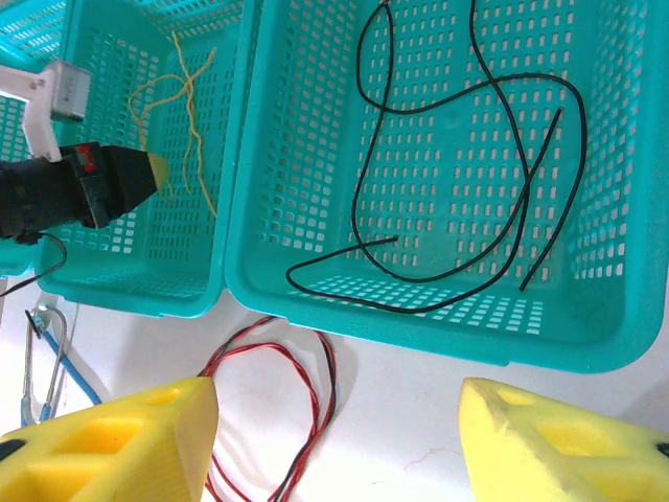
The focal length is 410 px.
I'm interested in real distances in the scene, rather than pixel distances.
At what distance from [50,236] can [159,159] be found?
6.14 inches

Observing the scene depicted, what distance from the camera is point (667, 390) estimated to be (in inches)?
10.29

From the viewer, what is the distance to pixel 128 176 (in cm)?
35.4

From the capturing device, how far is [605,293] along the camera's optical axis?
0.220m

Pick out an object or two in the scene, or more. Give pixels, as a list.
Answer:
- thin black wire [359, 178]

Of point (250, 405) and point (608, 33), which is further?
point (250, 405)

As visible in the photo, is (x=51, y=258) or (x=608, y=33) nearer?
(x=608, y=33)

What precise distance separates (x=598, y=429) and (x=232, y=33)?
1.677 feet

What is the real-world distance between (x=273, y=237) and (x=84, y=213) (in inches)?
6.22

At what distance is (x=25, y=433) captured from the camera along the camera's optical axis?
2.67 inches

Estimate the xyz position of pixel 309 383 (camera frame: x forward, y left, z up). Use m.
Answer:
(0.376, 0.021, -0.121)

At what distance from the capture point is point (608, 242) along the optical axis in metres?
0.225

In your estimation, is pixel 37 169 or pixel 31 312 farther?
pixel 31 312

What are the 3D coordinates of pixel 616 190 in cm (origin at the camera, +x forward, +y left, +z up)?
(22.6, -15.8, 3.3)

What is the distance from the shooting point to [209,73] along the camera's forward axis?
19.03 inches

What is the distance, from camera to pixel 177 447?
0.240 feet

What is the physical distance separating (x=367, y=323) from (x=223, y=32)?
39.9 centimetres

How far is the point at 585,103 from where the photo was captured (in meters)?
0.294
